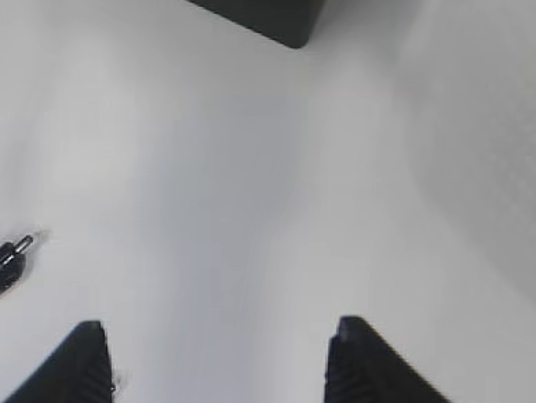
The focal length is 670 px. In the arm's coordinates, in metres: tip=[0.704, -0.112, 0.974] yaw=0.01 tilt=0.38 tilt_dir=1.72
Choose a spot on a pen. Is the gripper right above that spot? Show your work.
Pen: at (2, 269)
Where the gripper would land: (231, 232)
Gap right in the picture ≈ -0.100 m
Gap up in the picture ≈ -0.016 m
Picture right, in the arm's axes = (cos(yaw), sin(yaw)) = (cos(0.01), sin(0.01)) = (1.000, 0.010)
Picture up, in the arm's axes = (-sin(yaw), cos(yaw)) = (-0.010, 1.000)
Move = gap right × picture right + gap up × picture up = -0.100 × (1.000, 0.010) + (-0.016) × (-0.010, 1.000) = (-0.100, -0.017) m
New position = tip + move = (0.704, -0.112) + (-0.100, -0.017) = (0.604, -0.129) m
Length of the move = √((-0.100)² + (-0.017)²) = 0.101 m
Lined up (within 0.02 m)? 0.101 ≥ 0.02, so no
